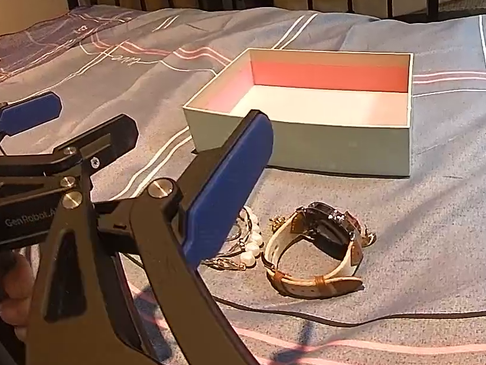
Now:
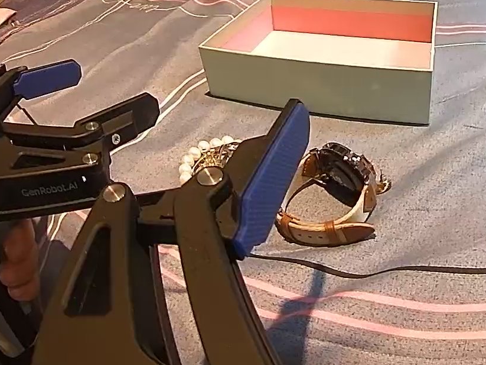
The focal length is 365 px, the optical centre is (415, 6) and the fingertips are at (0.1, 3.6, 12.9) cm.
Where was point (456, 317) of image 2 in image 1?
[444, 358]
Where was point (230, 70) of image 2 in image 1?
[213, 128]
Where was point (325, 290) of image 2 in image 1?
[320, 339]
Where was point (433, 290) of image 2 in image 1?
[420, 335]
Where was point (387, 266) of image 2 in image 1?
[376, 315]
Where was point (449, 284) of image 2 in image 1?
[436, 329]
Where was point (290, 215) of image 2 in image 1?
[282, 271]
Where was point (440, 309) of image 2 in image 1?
[429, 352]
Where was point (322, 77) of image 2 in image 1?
[303, 135]
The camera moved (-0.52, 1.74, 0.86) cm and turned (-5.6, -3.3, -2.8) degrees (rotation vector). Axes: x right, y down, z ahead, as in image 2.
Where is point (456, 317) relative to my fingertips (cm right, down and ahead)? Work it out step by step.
Match in image 1: (444, 358)
Lens distortion: too large to triangulate
Depth ≈ 11.1 cm
Right of the camera ≈ 1.7 cm
Down from the camera ≈ 13.1 cm
From the fingertips = (right, down, depth) - fingertips = (1.7, 13.1, 11.1) - (0.1, 3.6, 12.9) = (1.6, 9.5, -1.8) cm
Would the fingertips close on that exact spot? no
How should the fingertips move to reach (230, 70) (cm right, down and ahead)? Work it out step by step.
Match in image 1: (213, 128)
Lens distortion: too large to triangulate
Depth ≈ 26.9 cm
Right of the camera ≈ -15.3 cm
Down from the camera ≈ 5.3 cm
From the fingertips = (right, down, depth) - fingertips = (-15.3, 5.3, 26.9) - (0.1, 3.6, 12.9) = (-15.4, 1.7, 14.0) cm
Would the fingertips close on that exact spot? no
